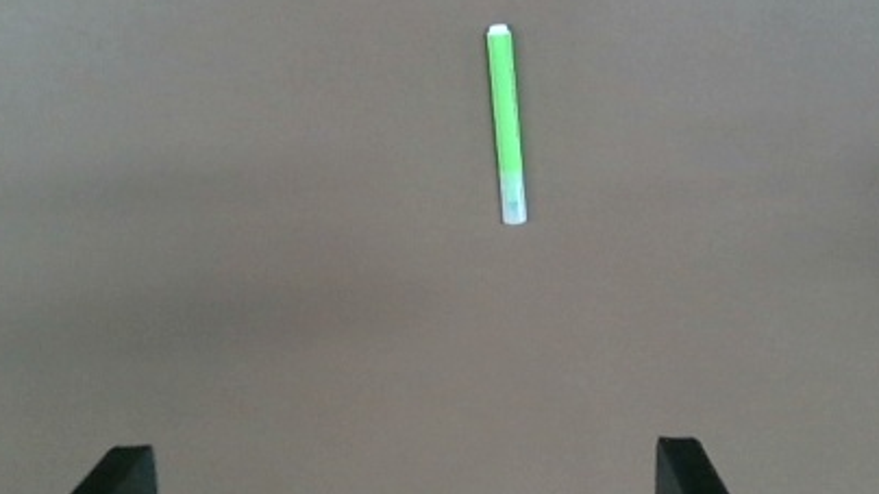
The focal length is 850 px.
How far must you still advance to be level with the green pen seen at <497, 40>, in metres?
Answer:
0.398 metres
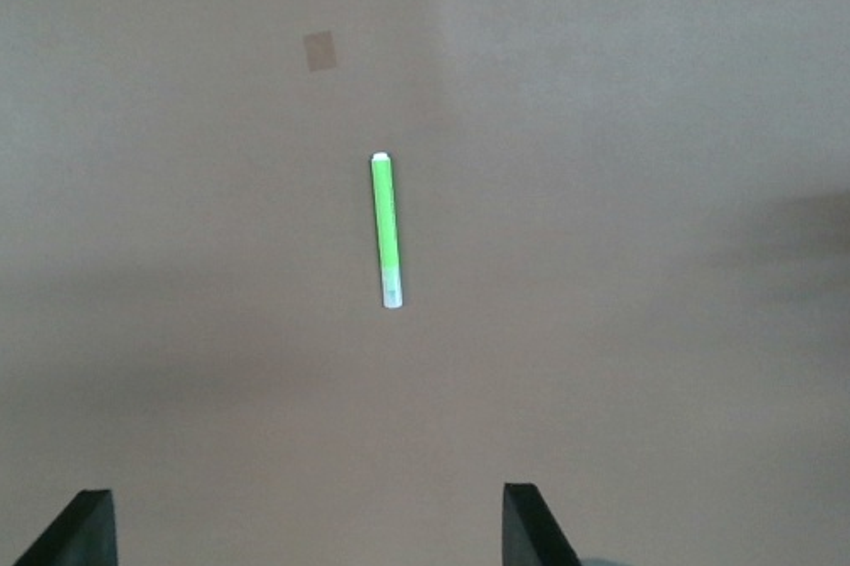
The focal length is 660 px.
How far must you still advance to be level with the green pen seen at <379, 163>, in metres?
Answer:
0.397 metres
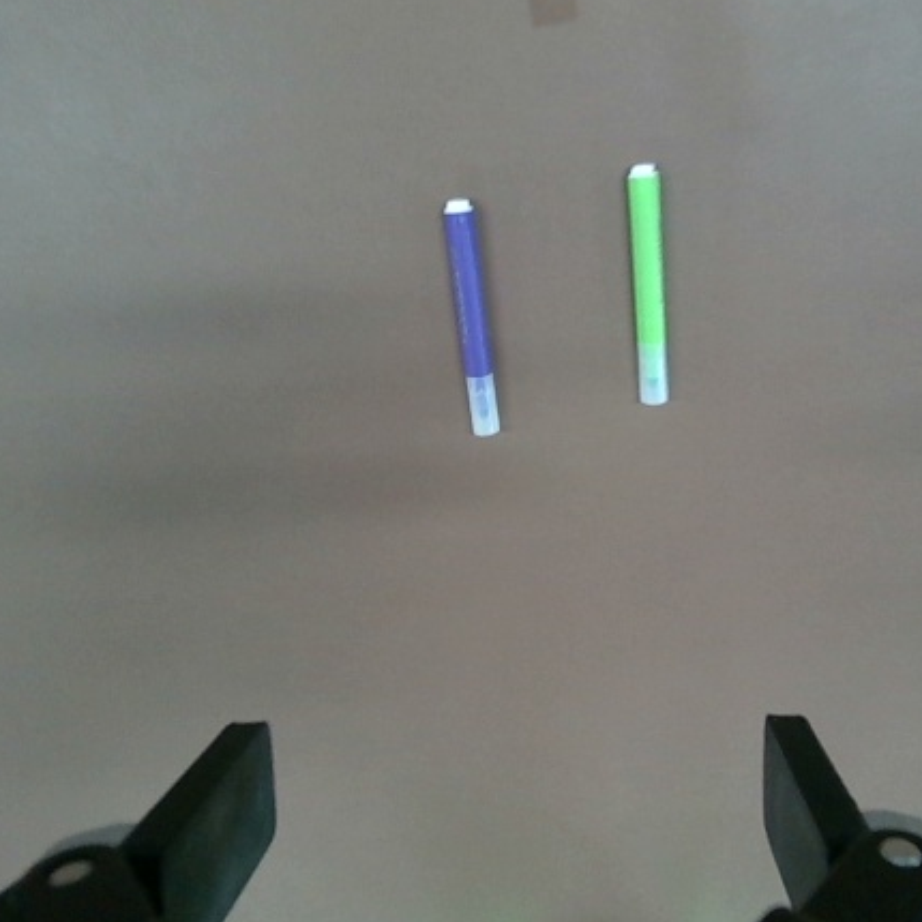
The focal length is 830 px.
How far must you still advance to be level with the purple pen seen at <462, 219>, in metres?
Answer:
0.299 metres
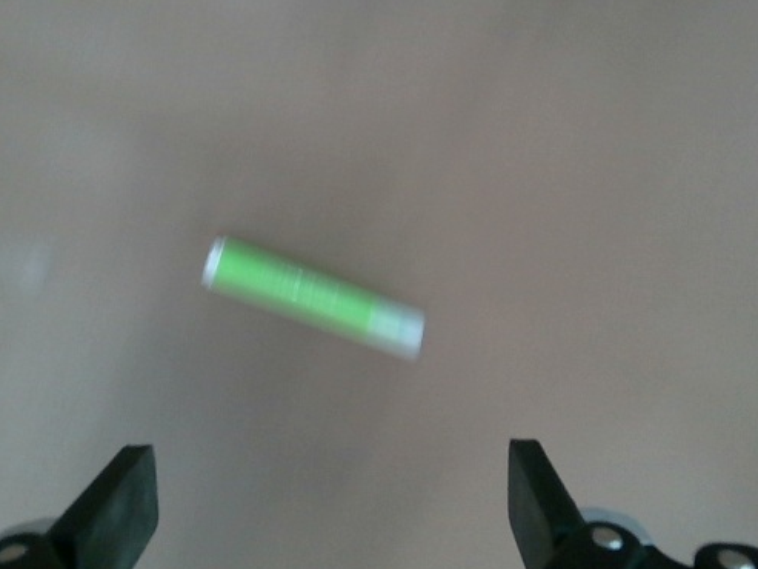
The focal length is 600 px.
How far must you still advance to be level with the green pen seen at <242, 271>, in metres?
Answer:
0.167 metres
